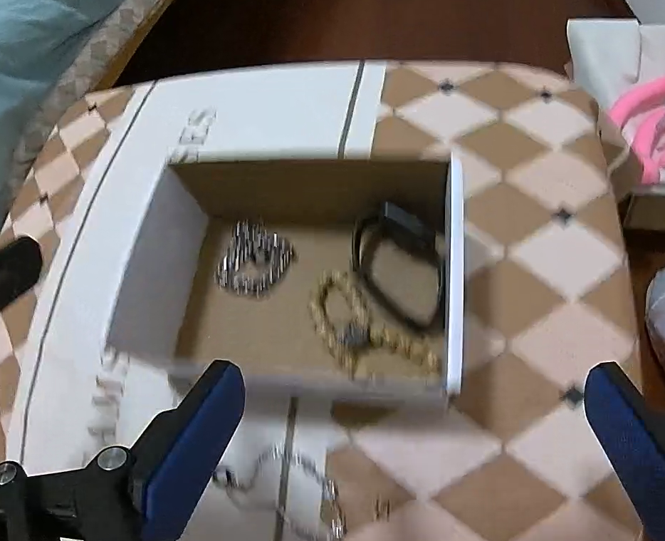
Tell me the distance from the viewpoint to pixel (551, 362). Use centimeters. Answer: 22.6 centimeters
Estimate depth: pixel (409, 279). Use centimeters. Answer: 26.4 centimeters
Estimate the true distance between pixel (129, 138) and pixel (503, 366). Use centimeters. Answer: 37.9 centimeters
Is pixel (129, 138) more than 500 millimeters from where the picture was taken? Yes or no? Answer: No
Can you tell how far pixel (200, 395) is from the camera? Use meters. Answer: 0.097 meters
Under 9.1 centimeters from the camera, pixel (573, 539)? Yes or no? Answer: No
